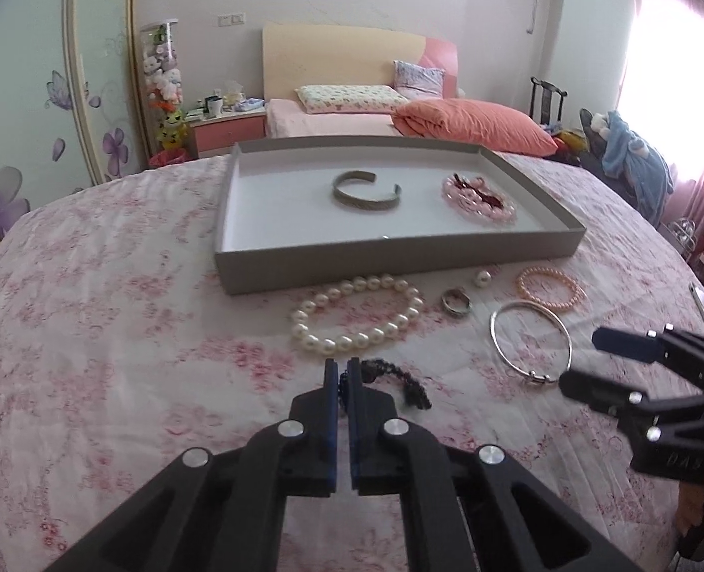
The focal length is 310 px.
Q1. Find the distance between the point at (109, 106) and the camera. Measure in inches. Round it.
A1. Roughly 41 inches.

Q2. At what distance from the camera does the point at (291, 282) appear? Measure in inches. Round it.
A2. 8 inches.

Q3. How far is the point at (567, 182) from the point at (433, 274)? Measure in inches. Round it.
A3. It's about 17 inches.

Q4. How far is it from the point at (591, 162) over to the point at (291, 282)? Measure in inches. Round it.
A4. Close to 90 inches.

